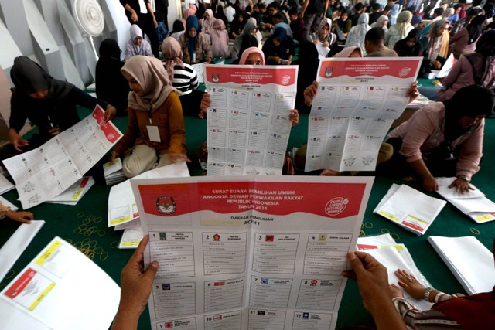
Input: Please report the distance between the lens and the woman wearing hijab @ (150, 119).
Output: 6.0 feet.
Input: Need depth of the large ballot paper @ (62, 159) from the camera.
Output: 5.9 feet.
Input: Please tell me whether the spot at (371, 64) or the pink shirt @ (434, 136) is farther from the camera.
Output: The pink shirt @ (434, 136).
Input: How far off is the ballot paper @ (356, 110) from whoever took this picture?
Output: 5.2 feet.
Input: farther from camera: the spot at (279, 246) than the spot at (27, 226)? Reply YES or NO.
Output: NO.
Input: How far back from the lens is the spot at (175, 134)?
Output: 5.9 feet.
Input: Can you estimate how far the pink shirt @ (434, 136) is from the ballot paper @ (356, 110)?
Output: 1.9 feet.
